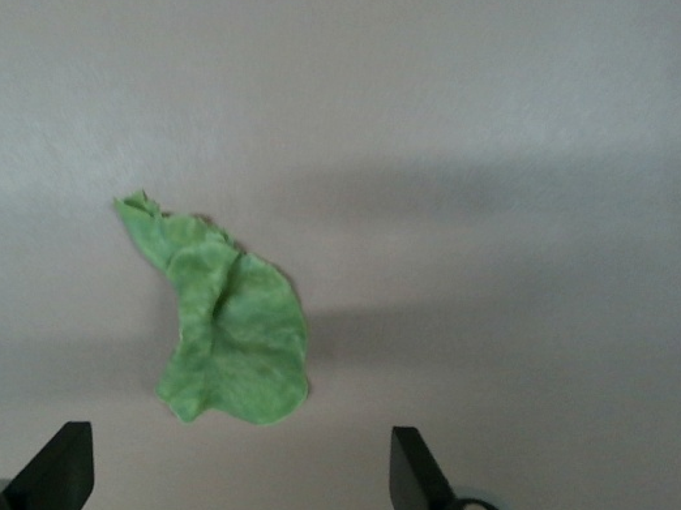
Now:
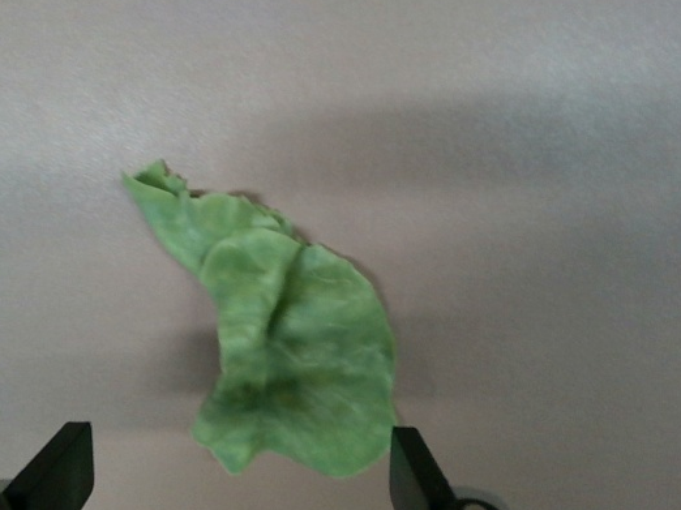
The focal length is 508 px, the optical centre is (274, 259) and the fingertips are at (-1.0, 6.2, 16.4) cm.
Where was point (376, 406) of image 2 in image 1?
[291, 372]
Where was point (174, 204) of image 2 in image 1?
[150, 221]
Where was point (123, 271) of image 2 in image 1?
[109, 269]
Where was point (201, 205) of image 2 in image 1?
[169, 223]
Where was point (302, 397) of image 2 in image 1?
[236, 361]
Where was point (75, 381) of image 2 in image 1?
[64, 352]
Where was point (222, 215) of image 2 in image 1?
[184, 230]
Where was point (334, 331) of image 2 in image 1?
[261, 316]
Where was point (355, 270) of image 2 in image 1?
[277, 272]
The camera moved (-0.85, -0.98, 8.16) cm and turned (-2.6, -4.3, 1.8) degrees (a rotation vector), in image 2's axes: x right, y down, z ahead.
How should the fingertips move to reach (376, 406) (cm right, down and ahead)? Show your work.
Same point in image 1: (291, 372)
Lens distortion: small
With the camera's turn undone = (291, 372) rotated by (2.6, 4.3, -1.8) degrees = (332, 347)
Disparity in y = 347 − 406 = -59 px
Pixels from centre = 347 − 259 = 88 px
Depth = (focal length × move down − pixels from centre × move ahead) / disparity = (508 × (-0.98) − 88 × 8.16) / (-59) = (-497.84 − 718.08) / (-59) = -1215.92 / (-59) = 20.6 cm
Right of the camera = (x − centre x) × depth / focal length = (376 − 274) × 20.6 / 508 = 4.1 cm
Down from the camera = (y − centre y) × depth / focal length = (406 − 259) × 20.6 / 508 = 6.0 cm
Offset = (right, down, depth) − fingertips = (4.1, 6.0, 20.6) − (-1.0, 6.2, 16.4) = (5.1, -0.2, 4.2) cm
Would the fingertips close on that exact spot? no
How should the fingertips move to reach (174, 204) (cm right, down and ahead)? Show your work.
Same point in image 1: (150, 221)
Lens distortion: small
With the camera's turn undone = (150, 221) rotated by (2.6, 4.3, -1.8) degrees = (188, 202)
Disparity in x = 188 − 174 = 14 px
Pixels from centre = 188 − 274 = -86 px
Depth = (focal length × move right − pixels from centre × move ahead) / disparity = (508 × (-0.85) − (-86) × 8.16) / 14 = (-431.8 − (-701.76)) / 14 = 269.96 / 14 = 19.3 cm
Right of the camera = (x − centre x) × depth / focal length = (174 − 274) × 19.3 / 508 = -3.8 cm
Down from the camera = (y − centre y) × depth / focal length = (204 − 259) × 19.3 / 508 = -2.1 cm
Offset = (right, down, depth) − fingertips = (-3.8, -2.1, 19.3) − (-1.0, 6.2, 16.4) = (-2.8, -8.3, 2.9) cm
Would the fingertips close on that exact spot? no
